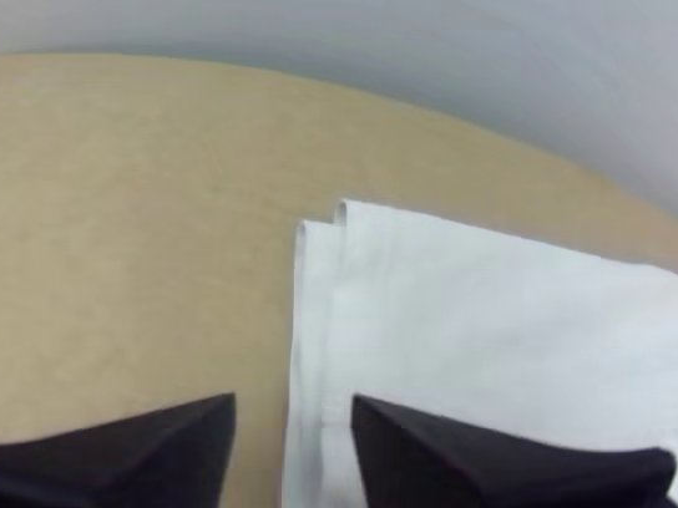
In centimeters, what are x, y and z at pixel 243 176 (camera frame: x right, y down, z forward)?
(-5.3, -4.5, 23.7)

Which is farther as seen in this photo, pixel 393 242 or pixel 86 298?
pixel 393 242

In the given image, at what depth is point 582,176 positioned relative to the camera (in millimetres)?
344

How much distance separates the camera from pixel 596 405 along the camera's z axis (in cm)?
19.7

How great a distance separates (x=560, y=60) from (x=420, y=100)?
0.135 meters

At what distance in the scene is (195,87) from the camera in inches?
10.98

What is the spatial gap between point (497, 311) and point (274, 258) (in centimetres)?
12.0

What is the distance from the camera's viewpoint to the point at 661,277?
0.277 metres

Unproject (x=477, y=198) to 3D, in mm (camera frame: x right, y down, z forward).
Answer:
(93, -38, 277)

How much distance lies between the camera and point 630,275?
0.266 metres

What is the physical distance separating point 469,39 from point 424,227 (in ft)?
0.627

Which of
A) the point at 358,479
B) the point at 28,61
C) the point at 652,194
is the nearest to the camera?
the point at 358,479

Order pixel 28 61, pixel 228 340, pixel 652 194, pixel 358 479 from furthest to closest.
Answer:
1. pixel 652 194
2. pixel 28 61
3. pixel 228 340
4. pixel 358 479

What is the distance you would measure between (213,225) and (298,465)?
0.406ft

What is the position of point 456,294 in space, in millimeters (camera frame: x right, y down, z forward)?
(61, 20, 215)

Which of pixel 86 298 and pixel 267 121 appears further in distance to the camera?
pixel 267 121

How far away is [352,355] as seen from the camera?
184mm

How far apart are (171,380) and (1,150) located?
19.9 cm

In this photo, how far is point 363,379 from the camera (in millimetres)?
179

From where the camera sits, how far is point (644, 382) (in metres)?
0.214

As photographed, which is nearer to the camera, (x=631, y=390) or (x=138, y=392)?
(x=138, y=392)

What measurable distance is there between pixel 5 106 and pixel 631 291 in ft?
1.553

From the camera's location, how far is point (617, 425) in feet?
0.633
